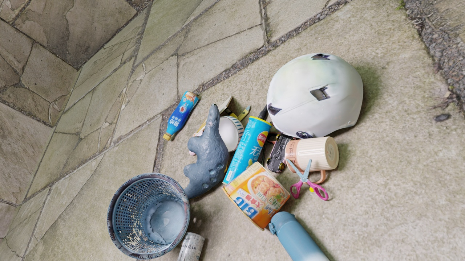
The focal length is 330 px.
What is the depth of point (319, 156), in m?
0.774
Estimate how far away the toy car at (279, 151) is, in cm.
91.9
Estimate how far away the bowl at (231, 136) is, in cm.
107.0
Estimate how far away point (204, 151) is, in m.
0.997
